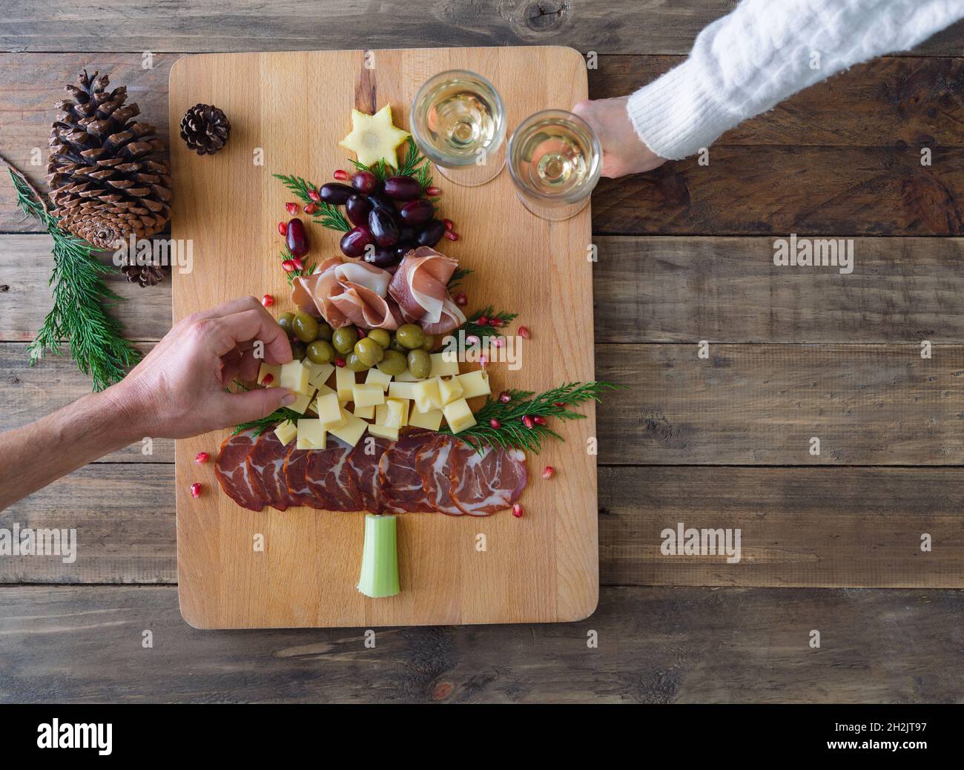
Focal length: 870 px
> Let's figure out how wide the large pine cone @ (107, 167) is. I need it in m. A rough figure will do.
~0.08 m
> Let's figure out how wide the green cedar sprig @ (529, 408) is. I need it in m. A rough figure will do.
~0.05 m
> Let's figure out how wide the prosciutto slice @ (426, 291) is. I need it in m. A rough figure will do.
~0.06 m
> Let's figure out how wide the christmas tree food arrangement is. I need it in m. A rough figure will do.
~0.26 m
> Let's figure out how wide the star-shaped carved fruit is. I need it in m. A rough figure will do.
~0.05 m
> Whats the length of the large pine cone @ (107, 167)
I need it in m. A rough figure will do.
~0.12 m
